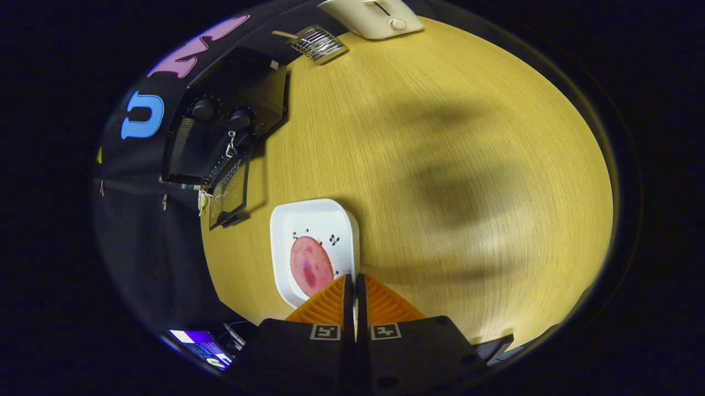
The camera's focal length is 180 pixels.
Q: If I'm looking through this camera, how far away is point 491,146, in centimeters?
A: It's roughly 12.8 cm from the lens.
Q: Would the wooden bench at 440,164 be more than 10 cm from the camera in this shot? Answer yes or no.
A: Yes.
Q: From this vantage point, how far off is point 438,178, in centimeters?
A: 15.2 cm or so.
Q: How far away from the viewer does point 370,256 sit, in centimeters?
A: It's 17.3 cm away.
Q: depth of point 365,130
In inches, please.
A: Close to 7.7 in.
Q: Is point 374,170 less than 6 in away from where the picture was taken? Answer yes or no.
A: No.
